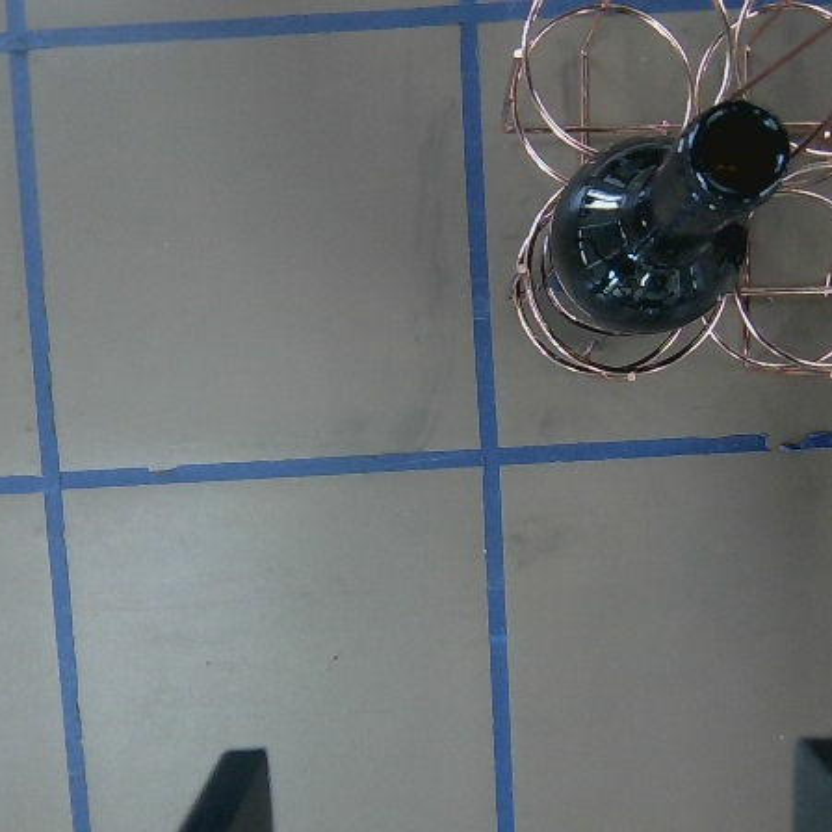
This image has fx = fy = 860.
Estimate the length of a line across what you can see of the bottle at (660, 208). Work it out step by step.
Actual span ~ 6.6 cm
Opposite edges: (578, 172), (746, 247)
Span in the image = sqrt((746 - 578)**2 + (247 - 172)**2) = 184 px
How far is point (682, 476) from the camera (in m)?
0.478
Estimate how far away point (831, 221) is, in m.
0.467
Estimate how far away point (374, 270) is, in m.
0.469
